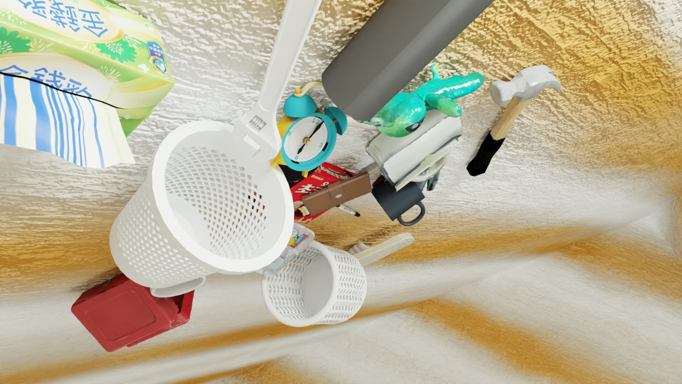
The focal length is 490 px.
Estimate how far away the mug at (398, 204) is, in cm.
94.2
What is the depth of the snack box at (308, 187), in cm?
85.9
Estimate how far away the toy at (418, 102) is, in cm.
67.5
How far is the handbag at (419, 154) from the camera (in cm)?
81.2
